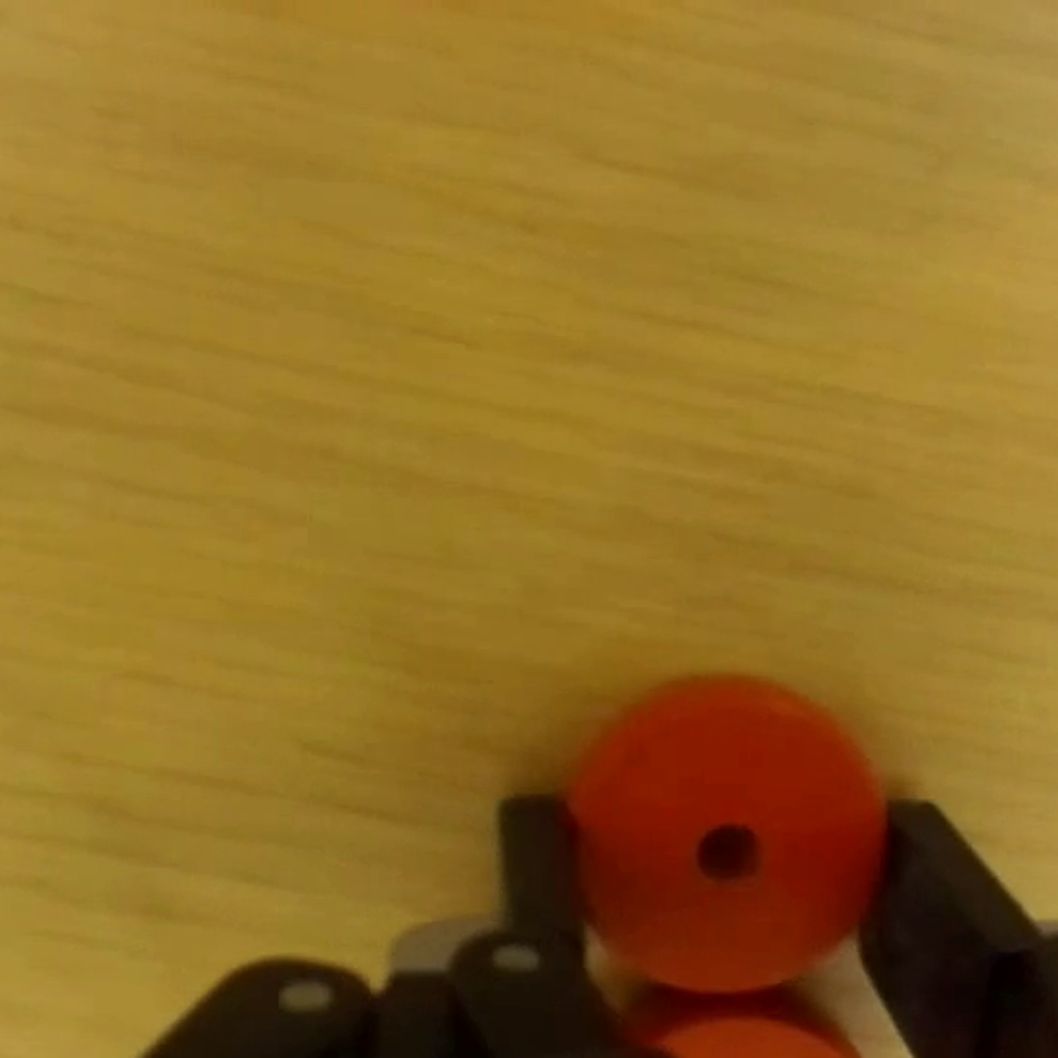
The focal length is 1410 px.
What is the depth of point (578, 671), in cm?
16.3
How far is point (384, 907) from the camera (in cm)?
17.2
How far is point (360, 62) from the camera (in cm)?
14.4
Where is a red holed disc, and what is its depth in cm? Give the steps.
Location: (722, 799)
Opposite edges: (707, 679), (755, 990)
Apparent size = √((755 - 707)² + (990 - 679)²) = 315 px
Actual size ≈ 3.7 cm
Depth = focal length × actual size / apparent size = 1410 × 3.7 / 315 = 16.6 cm
